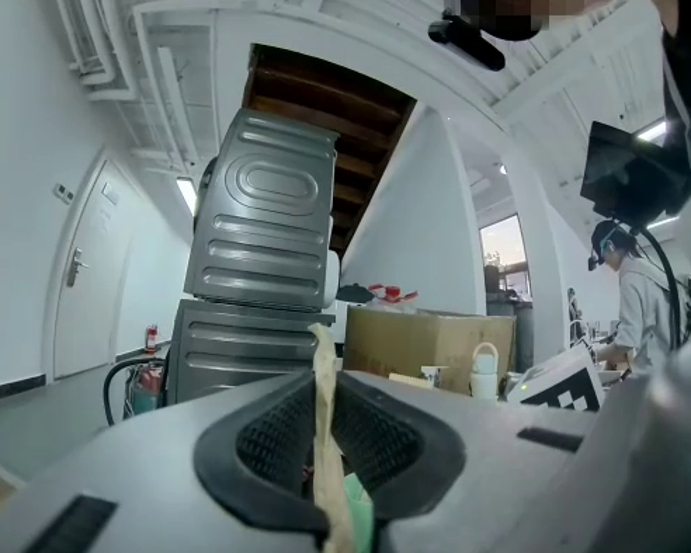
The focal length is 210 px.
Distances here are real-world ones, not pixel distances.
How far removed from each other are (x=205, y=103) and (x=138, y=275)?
2.236m

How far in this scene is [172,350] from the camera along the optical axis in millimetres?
502

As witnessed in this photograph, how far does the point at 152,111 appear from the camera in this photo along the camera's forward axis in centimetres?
105.0

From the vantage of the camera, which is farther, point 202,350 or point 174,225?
point 174,225

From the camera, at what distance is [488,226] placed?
134.65 inches

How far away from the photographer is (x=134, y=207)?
167.7 centimetres

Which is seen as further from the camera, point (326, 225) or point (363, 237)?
point (363, 237)

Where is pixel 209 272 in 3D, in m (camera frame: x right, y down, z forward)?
(-0.425, -0.010, 0.588)

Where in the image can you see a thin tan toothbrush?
(325, 406)

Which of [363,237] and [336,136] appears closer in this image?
[336,136]

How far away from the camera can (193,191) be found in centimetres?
209.1

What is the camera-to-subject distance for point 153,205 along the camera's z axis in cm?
209.6

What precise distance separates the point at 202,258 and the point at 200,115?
1830 mm

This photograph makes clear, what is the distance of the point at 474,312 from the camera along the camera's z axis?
1.016 m

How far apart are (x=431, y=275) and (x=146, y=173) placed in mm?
3194

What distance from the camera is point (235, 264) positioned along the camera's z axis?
0.626 m

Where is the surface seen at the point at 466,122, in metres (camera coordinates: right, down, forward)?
(1.009, -1.230, 1.384)

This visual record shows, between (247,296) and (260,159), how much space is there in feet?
1.728
